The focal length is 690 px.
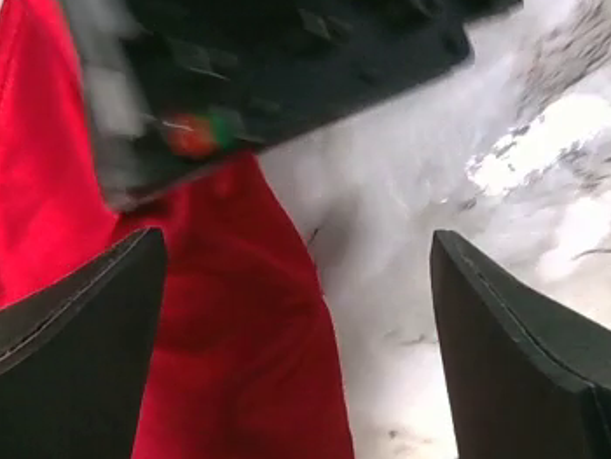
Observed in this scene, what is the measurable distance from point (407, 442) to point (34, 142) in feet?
0.444

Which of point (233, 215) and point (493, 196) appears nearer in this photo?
point (233, 215)

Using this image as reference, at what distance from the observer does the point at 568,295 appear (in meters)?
0.197

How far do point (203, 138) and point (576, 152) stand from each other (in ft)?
0.437

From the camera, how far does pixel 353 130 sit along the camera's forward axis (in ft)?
0.619

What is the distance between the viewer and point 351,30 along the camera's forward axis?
0.099 meters

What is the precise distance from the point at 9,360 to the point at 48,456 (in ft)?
0.057

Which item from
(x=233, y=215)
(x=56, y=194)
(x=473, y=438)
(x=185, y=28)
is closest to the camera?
(x=185, y=28)

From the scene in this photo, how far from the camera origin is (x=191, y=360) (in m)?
0.161

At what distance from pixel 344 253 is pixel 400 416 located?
51mm

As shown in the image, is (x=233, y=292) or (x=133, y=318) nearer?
(x=133, y=318)

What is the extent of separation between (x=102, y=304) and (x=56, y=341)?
0.018m

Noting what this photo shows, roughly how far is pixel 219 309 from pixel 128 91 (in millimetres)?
85

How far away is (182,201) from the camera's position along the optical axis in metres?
0.152

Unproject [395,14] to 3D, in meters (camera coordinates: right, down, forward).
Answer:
(0.014, -0.033, 0.103)

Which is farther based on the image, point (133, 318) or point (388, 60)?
point (133, 318)

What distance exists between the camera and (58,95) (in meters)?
0.180

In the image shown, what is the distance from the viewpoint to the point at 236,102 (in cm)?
9.1

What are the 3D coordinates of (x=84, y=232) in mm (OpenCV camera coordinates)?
(-58, 1, 182)

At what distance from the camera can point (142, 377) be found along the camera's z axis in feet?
0.451

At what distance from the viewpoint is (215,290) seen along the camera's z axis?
6.29 inches

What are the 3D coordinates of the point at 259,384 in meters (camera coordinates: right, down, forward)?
(-0.011, 0.037, 0.168)

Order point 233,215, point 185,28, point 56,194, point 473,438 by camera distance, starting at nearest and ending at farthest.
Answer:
point 185,28
point 473,438
point 233,215
point 56,194
